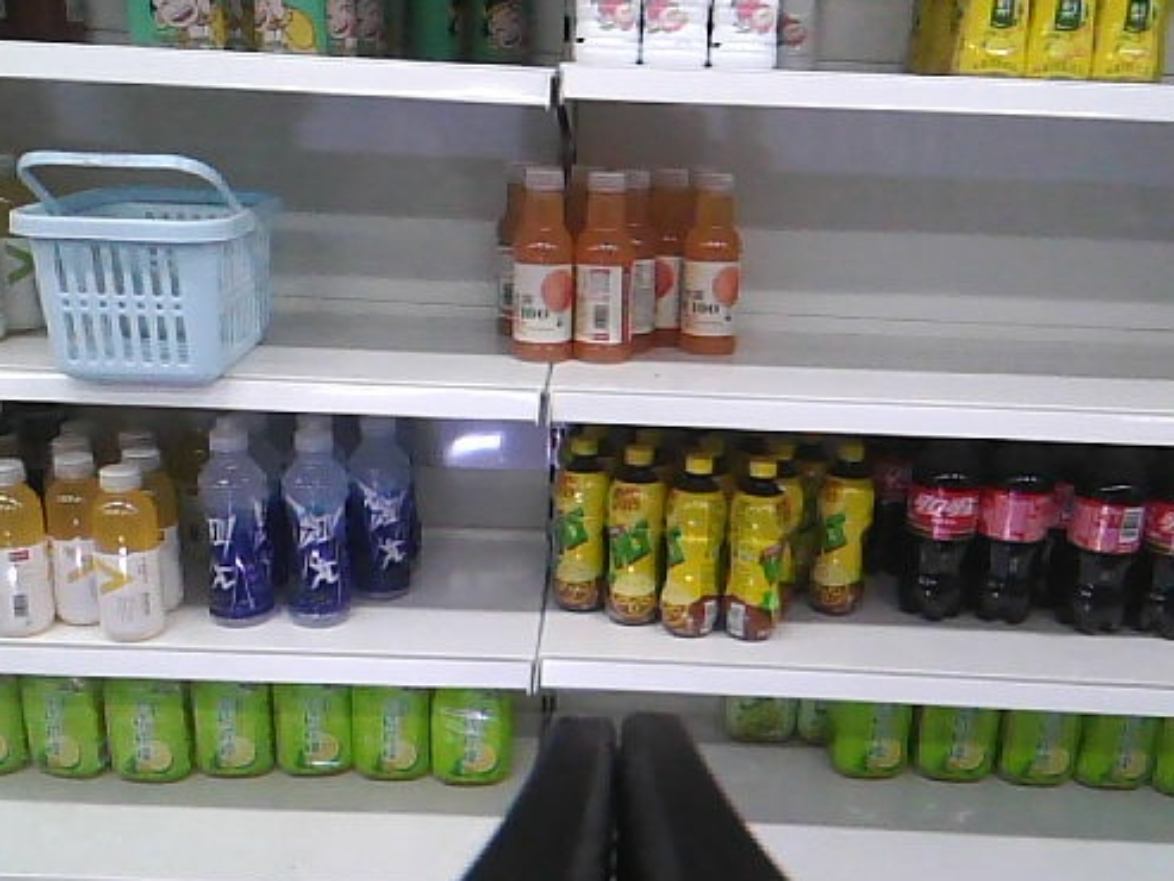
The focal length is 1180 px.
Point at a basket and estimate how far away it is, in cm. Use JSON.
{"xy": [153, 277], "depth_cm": 107.3}
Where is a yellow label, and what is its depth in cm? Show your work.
Position in the image: (1063, 15)
Endpoints: (1032, 22), (1094, 28)
Size in pixels = √((1094 - 1032)² + (28 - 22)²) = 62 px
True size ≈ 5.8 cm
Depth = focal length · true size / size in pixels = 1180 · 5.8 / 62 = 110.4 cm
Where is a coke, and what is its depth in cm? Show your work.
Position in the image: (941, 496)
Endpoints: (907, 526), (975, 534)
Size in pixels = √((975 - 907)² + (534 - 526)²) = 68 px
True size ≈ 8.3 cm
Depth = focal length · true size / size in pixels = 1180 · 8.3 / 68 = 144.0 cm
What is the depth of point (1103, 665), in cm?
130.8
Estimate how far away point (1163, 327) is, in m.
1.472
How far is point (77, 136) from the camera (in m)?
1.423
